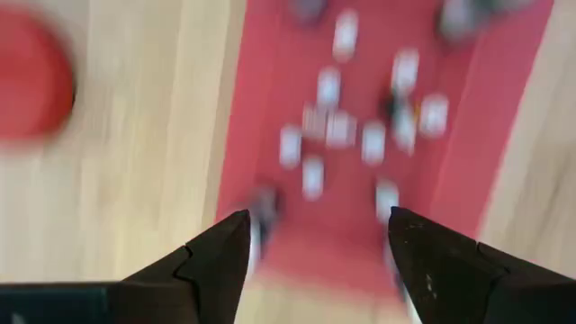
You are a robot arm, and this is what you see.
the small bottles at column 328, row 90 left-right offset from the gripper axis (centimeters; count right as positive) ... 2.4
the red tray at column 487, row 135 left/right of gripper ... right
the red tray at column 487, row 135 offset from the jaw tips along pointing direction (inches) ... 5.9
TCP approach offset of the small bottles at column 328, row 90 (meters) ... 0.171
